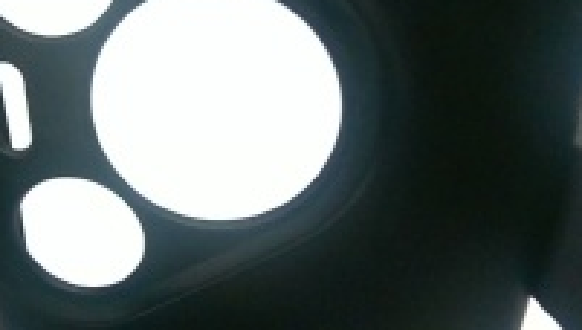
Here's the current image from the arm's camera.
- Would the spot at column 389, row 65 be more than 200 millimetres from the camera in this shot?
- no
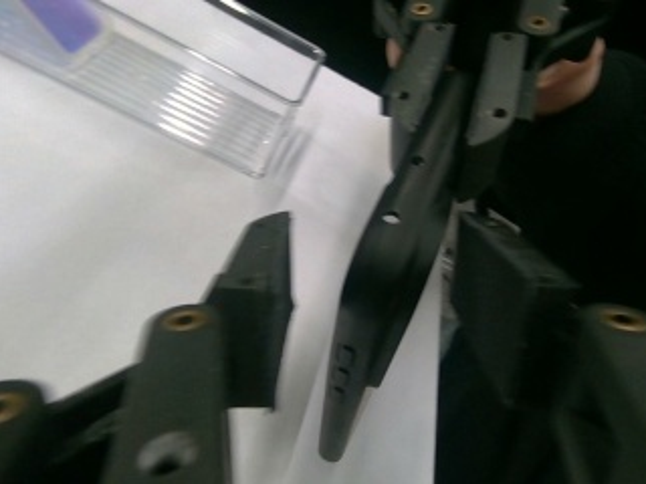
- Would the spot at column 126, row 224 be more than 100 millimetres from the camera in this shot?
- yes
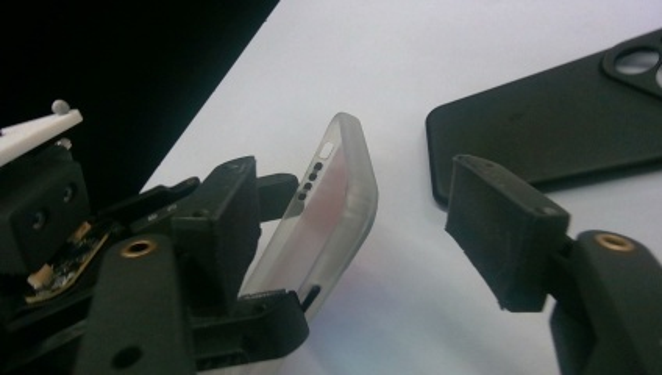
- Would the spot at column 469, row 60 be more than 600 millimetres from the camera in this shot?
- no
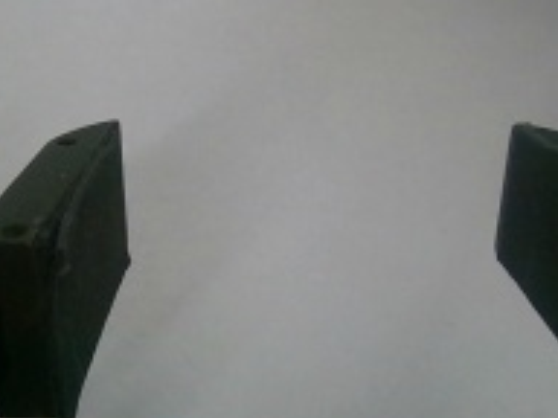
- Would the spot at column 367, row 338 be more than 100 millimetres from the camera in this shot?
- yes
